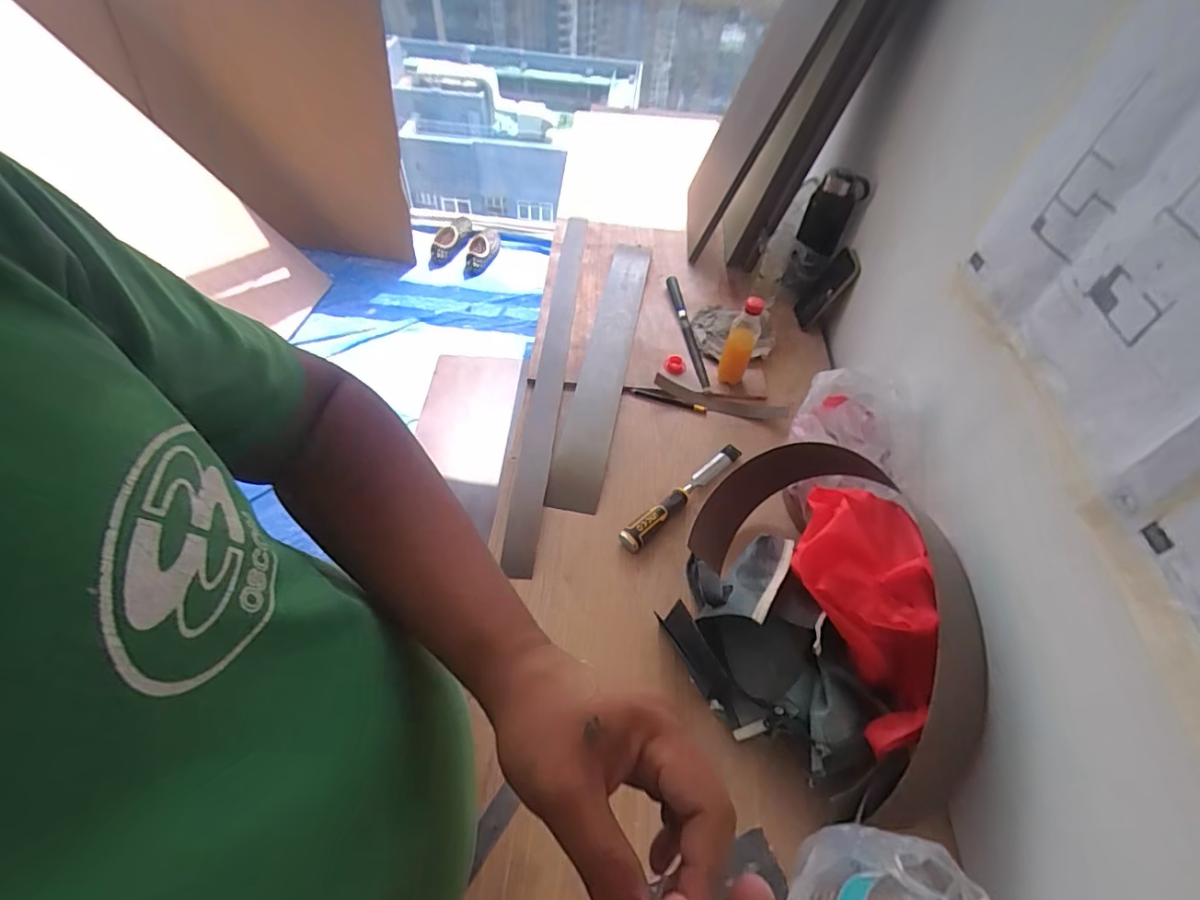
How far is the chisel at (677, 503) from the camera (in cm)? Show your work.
Endpoints: (623, 547), (732, 445)
True span ≈ 23.9 cm
Span in pixels = √((732 - 623)² + (547 - 445)²) = 149 px
Focal length ≈ 530 px
Distance = focal length × true span / span in pixels = 530 × 23.9 / 149 = 85.0 cm
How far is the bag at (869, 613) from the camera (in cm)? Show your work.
Endpoints: (813, 486), (920, 734)
True span ≈ 32.1 cm
Span in pixels = √((920 - 813)² + (734 - 486)²) = 270 px
Distance = focal length × true span / span in pixels = 530 × 32.1 / 270 = 63.0 cm
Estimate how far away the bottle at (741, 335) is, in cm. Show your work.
Endpoints: (758, 296), (724, 385)
True span ≈ 17.0 cm
Span in pixels = √((758 - 724)² + (385 - 296)²) = 95 px
Distance = focal length × true span / span in pixels = 530 × 17.0 / 95 = 94.8 cm
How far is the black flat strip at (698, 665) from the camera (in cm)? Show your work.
Endpoints: (669, 611), (739, 726)
True span ≈ 16.9 cm
Span in pixels = √((739 - 669)² + (726 - 611)²) = 135 px
Distance = focal length × true span / span in pixels = 530 × 16.9 / 135 = 66.3 cm
